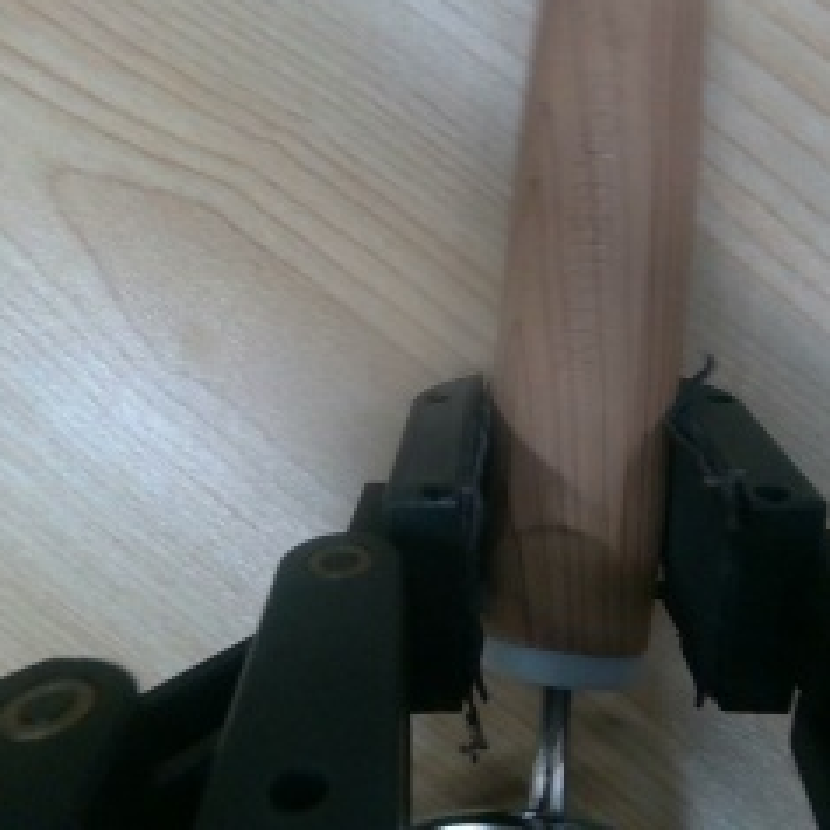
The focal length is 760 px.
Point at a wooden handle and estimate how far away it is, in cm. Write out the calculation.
Position in the image: (611, 148)
Endpoints: (504, 307), (682, 327)
Apparent span = sqrt((682 - 504)^2 + (327 - 307)^2) = 179 px
Real span ≈ 2.1 cm
Depth = focal length * real span / apparent span = 760 * 2.1 / 179 = 8.9 cm
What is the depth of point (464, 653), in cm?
7.9
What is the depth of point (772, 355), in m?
0.118
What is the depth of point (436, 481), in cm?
7.7
